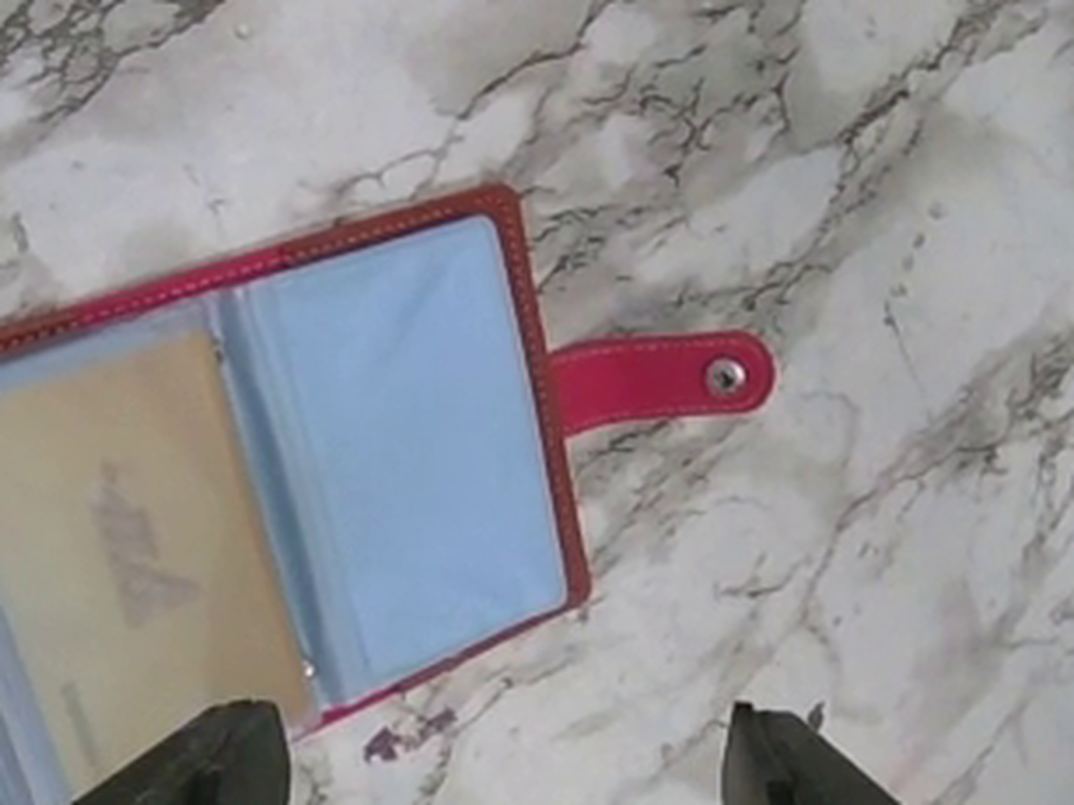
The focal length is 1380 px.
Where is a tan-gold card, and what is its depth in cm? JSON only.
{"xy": [106, 477], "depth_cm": 25.7}
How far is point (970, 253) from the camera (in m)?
0.42
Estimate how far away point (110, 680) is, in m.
0.27
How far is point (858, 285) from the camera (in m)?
0.39
